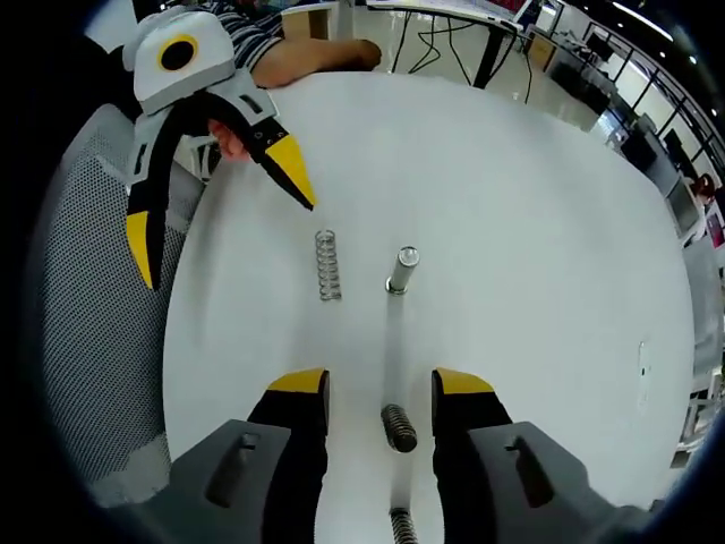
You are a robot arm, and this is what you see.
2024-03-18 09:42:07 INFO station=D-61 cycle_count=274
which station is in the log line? D-61
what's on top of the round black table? the table top is white, not black; it has metal pins and springs on it
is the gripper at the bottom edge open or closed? it's open, with a gap between its two jaws.
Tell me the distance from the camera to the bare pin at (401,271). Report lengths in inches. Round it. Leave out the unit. 5
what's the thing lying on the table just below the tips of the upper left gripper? it's a loose metal coil spring.
